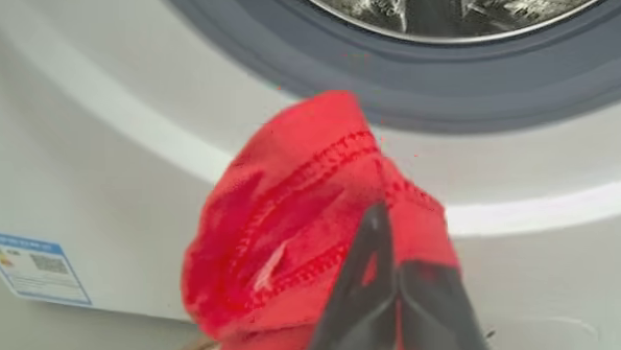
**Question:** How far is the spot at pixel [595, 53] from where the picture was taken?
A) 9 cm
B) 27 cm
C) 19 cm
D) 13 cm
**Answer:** B

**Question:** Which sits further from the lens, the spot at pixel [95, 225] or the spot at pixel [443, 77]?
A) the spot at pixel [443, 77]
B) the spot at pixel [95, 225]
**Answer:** B

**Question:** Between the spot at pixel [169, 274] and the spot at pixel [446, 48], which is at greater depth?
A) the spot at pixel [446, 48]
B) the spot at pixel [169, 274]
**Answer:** B

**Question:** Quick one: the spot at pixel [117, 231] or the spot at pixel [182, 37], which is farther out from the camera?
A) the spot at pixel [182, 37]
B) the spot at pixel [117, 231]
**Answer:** B

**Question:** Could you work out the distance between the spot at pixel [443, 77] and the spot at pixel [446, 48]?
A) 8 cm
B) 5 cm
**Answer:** B

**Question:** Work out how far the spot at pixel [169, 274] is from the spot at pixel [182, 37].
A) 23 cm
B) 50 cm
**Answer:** A

